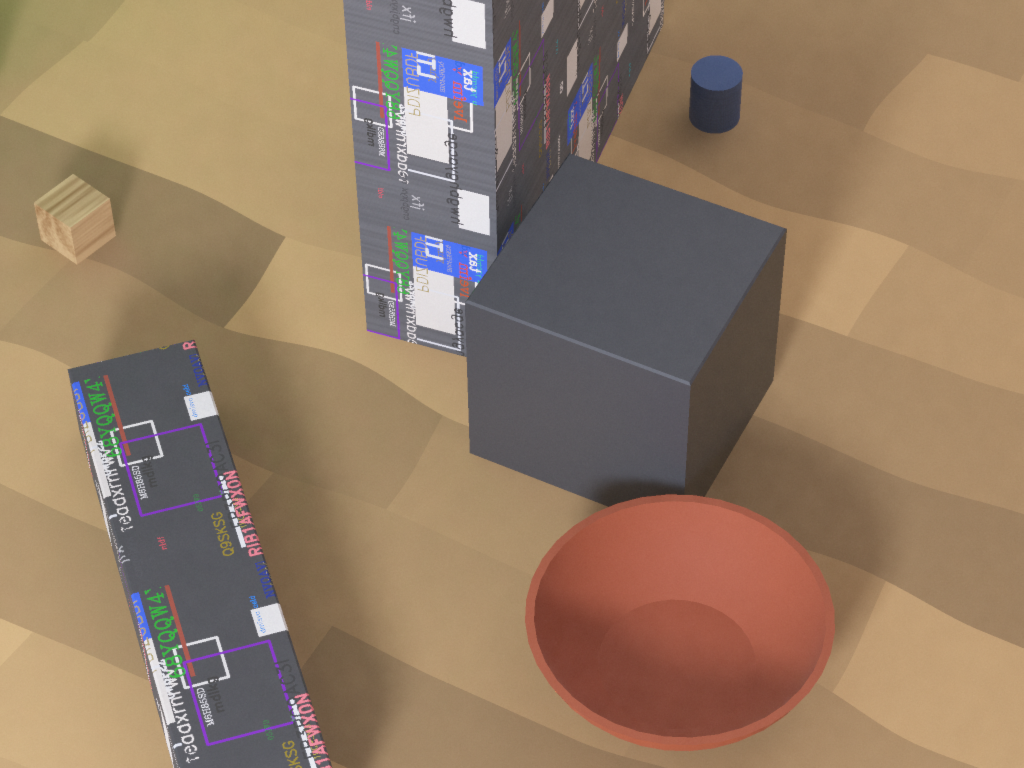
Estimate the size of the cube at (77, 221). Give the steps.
Physical span ≈ 2.8 cm
Opposite edges: (53, 189), (97, 248)
Apparent span = √((97 − 53)² + (248 − 189)²) = 74 px
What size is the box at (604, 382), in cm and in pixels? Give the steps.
Physical span ≈ 11.3 cm
Opposite edges: (567, 490), (672, 189)
Apparent span = √((672 − 567)² + (490 − 189)²) = 319 px
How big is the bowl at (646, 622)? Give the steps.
Physical span ≈ 10.2 cm
Opposite edges: (525, 622), (834, 622)
Apparent span = 834 − 525 = 309 px
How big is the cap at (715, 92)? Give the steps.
Physical span ≈ 3.1 cm
Opposite edges: (712, 133), (718, 55)
Apparent span = √((718 − 712)² + (133 − 55)²) = 78 px
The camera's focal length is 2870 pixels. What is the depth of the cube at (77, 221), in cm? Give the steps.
Depth = focal length × physical span ÷ apparent span = 2870 × 2.8 ÷ 74 = 108.6 cm
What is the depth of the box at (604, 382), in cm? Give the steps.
Depth = focal length × physical span ÷ apparent span = 2870 × 11.3 ÷ 319 = 101.7 cm
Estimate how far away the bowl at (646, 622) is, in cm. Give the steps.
Depth = focal length × physical span ÷ apparent span = 2870 × 10.2 ÷ 309 = 94.7 cm
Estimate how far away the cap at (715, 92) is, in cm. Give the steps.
Depth = focal length × physical span ÷ apparent span = 2870 × 3.1 ÷ 78 = 114.1 cm
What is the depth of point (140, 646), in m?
0.975
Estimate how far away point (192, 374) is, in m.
1.015
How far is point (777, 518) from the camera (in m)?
1.016
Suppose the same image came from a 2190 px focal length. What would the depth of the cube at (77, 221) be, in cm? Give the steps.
Depth = focal length × physical span ÷ apparent span = 2190 × 2.8 ÷ 74 = 82.9 cm
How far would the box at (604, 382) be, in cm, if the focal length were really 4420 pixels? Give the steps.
Depth = focal length × physical span ÷ apparent span = 4420 × 11.3 ÷ 319 = 156.6 cm
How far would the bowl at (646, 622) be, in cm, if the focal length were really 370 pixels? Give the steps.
Depth = focal length × physical span ÷ apparent span = 370 × 10.2 ÷ 309 = 12.2 cm
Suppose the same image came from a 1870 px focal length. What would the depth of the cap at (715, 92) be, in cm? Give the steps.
Depth = focal length × physical span ÷ apparent span = 1870 × 3.1 ÷ 78 = 74.3 cm
